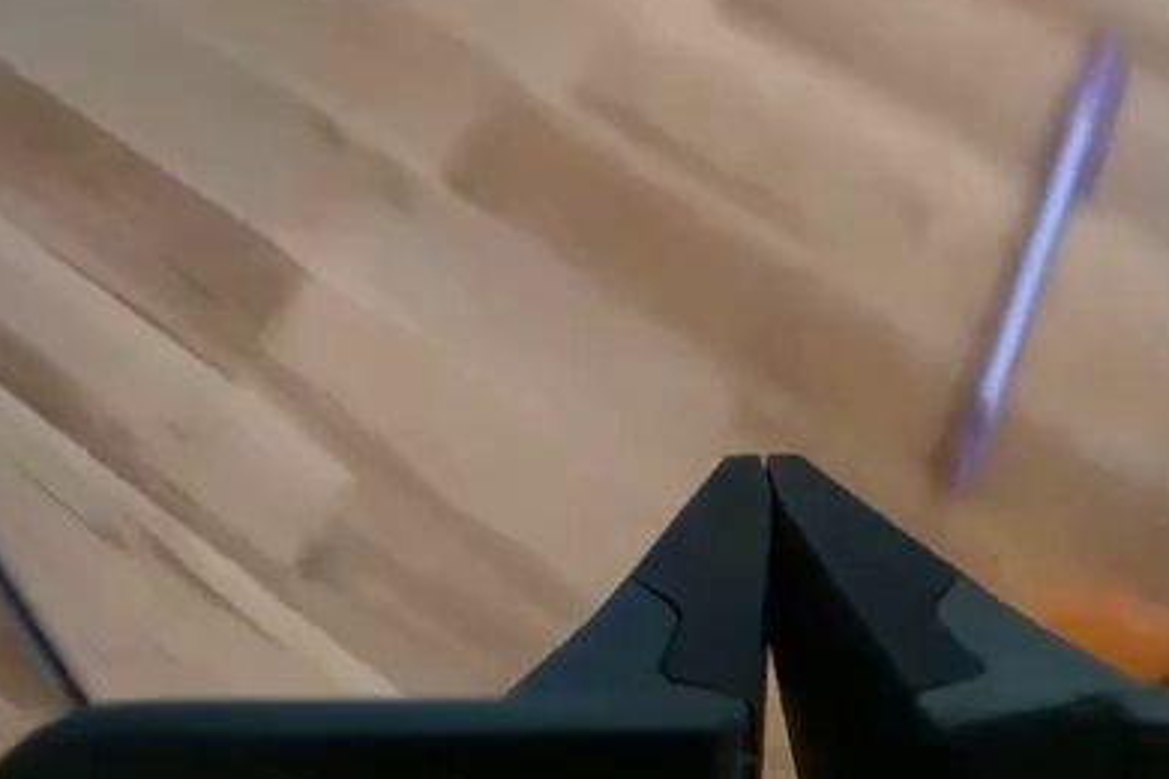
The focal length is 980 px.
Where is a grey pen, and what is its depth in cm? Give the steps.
Pixel: (1092, 106)
Edge pixels: (971, 479), (1115, 38)
Apparent size = √((1115 - 971)² + (479 - 38)²) = 464 px
Actual size ≈ 13.6 cm
Depth = focal length × actual size / apparent size = 980 × 13.6 / 464 = 28.7 cm
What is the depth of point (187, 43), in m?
0.33
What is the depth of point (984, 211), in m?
0.28
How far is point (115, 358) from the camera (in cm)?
31.4
